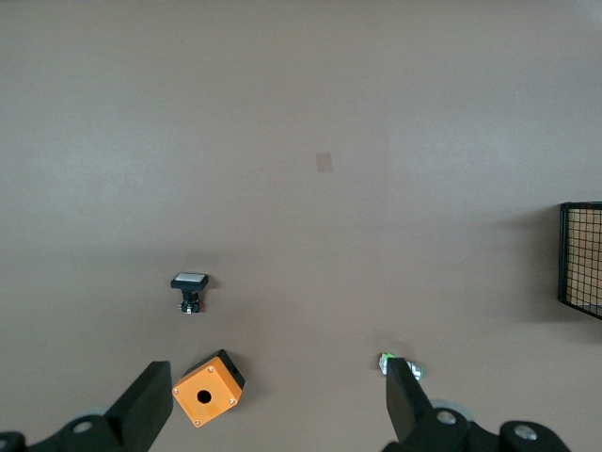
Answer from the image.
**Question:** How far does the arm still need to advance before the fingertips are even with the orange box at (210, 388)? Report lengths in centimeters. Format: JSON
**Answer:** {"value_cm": 35.7}

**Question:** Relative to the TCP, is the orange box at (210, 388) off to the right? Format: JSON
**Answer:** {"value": false}

